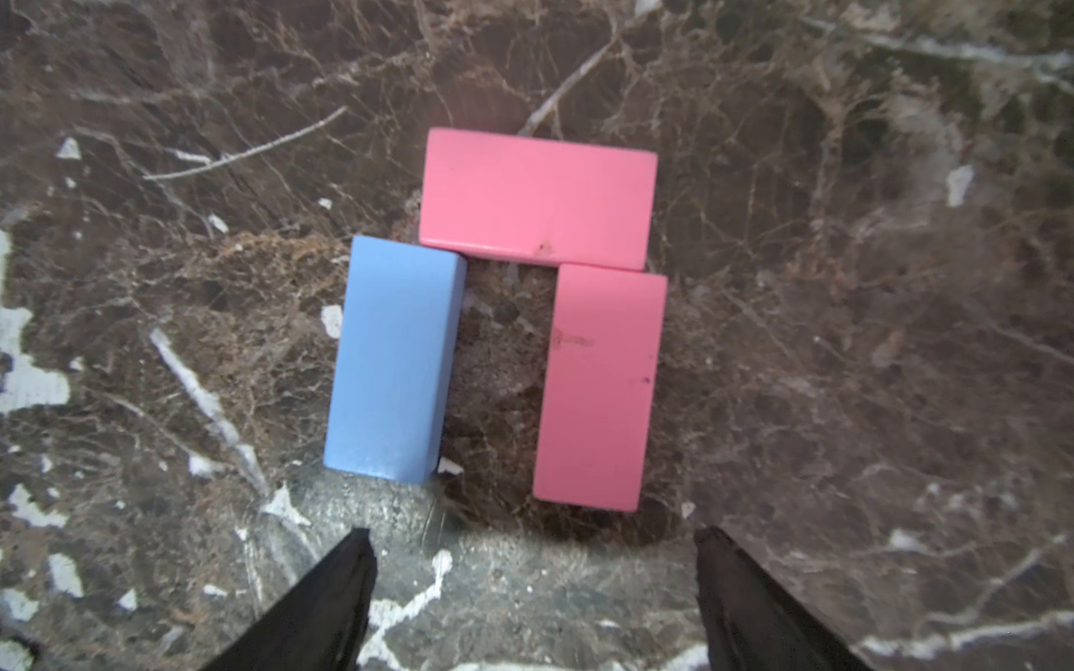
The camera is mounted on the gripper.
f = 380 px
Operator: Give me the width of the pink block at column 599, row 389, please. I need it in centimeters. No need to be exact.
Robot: Approximately 3 centimeters.
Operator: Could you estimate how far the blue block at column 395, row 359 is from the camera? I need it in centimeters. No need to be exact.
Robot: About 10 centimeters from the camera.
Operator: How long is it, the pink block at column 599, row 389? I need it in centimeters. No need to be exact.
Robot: Around 6 centimeters, longest side.
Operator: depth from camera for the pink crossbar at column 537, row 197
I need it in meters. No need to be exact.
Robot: Around 0.10 meters.
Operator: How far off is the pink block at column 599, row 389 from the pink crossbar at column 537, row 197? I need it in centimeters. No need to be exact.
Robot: Looks like 5 centimeters.
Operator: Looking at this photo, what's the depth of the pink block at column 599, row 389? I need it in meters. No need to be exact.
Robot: Estimated at 0.10 meters.
